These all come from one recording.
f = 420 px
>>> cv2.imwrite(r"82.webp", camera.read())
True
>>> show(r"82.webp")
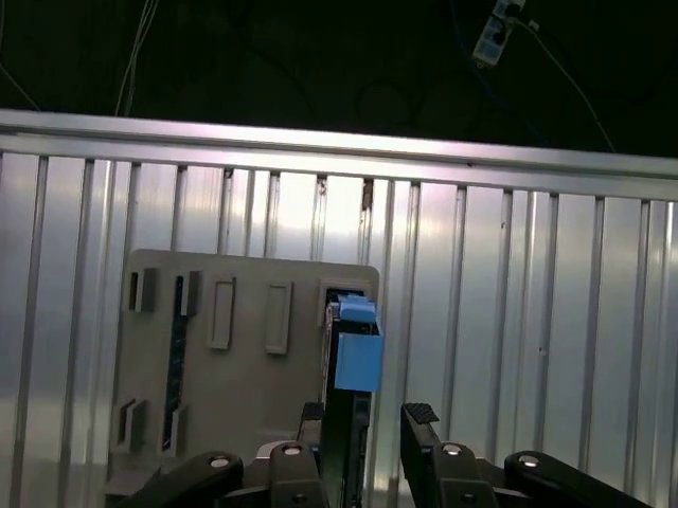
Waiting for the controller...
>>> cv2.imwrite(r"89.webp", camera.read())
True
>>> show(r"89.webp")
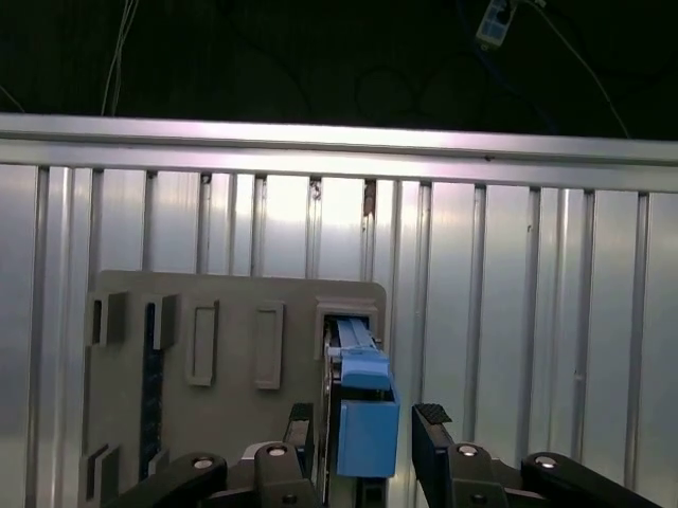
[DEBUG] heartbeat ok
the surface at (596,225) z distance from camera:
30.5 cm
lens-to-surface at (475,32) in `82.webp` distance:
120.2 cm
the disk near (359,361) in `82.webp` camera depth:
19.6 cm
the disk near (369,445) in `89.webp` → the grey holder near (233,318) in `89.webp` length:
17.3 cm
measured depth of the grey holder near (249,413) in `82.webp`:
34.4 cm
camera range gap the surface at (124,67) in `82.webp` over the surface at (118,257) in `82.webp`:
86.0 cm
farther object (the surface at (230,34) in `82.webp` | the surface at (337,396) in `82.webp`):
the surface at (230,34) in `82.webp`
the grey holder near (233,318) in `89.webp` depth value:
29.5 cm
